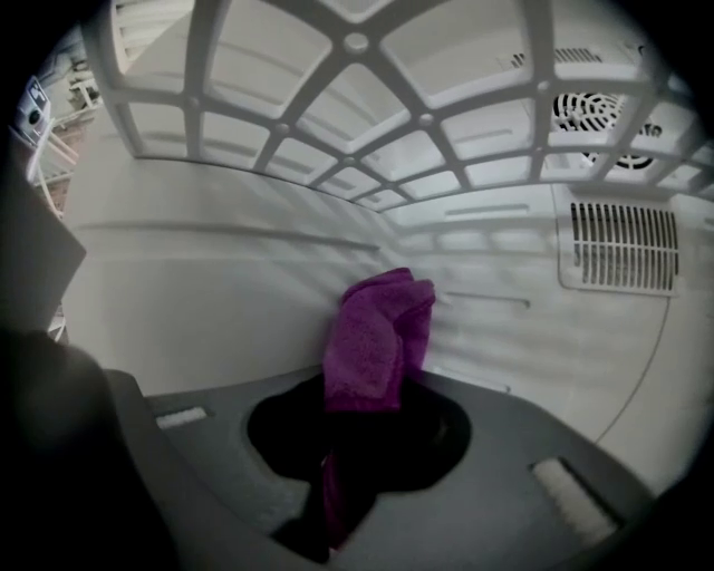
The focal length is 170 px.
Query: In this picture, how far from the camera is the white inner wall located at column 224, row 289 (metres)? Return JSON.
Result: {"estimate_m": 0.063}
Query: Please give distance of the purple cloth located at column 374, row 335 from the white inner wall located at column 224, row 289. Use metres. Return JSON.
Result: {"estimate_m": 0.074}
Query: what depth is pixel column 351, row 136 at
Use metres. Return JSON.
Result: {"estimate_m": 0.105}
Query: How far back from the lens is the purple cloth located at column 374, row 335 (metres)? Return JSON.
Result: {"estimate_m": 0.083}
